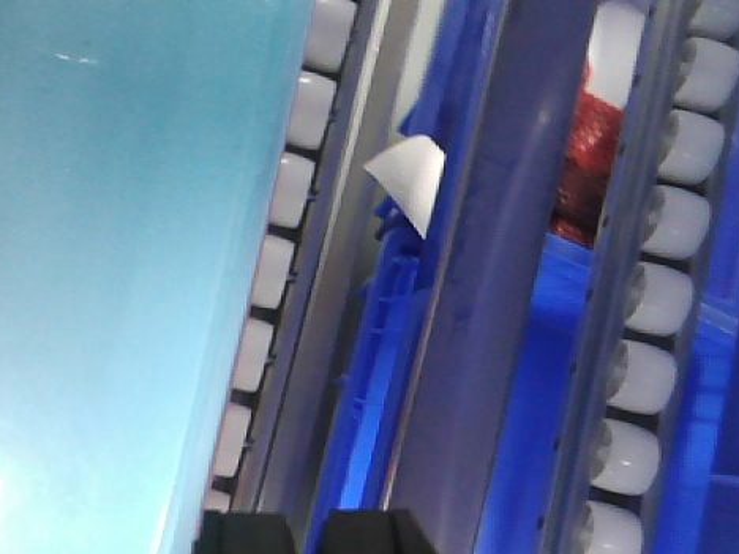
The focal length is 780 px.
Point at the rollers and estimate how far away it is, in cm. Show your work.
Position in the image: (632, 395)
Opposite edges: (636, 412), (652, 346)
Apparent span = sqrt((652 - 636)**2 + (412 - 346)**2) = 68 px
Actual span ~ 2.9 cm
Depth = focal length * actual span / apparent span = 780 * 2.9 / 68 = 33.3 cm
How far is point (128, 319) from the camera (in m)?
0.263
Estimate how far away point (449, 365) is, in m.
0.287
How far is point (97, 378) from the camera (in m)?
0.259
